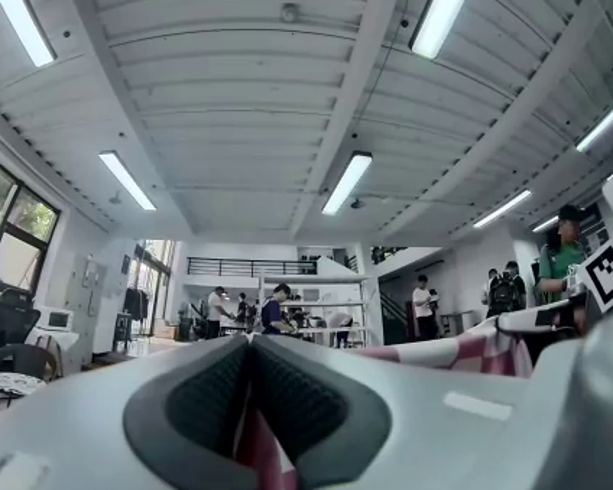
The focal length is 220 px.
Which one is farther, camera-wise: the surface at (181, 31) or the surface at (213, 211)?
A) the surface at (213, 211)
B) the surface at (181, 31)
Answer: A
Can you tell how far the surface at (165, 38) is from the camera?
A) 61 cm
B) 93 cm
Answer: B
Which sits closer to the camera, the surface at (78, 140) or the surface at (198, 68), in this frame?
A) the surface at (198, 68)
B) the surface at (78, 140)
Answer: A
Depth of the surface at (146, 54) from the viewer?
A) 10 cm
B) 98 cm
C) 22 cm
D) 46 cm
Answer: B
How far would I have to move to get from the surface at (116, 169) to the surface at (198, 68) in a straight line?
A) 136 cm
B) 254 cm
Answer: A
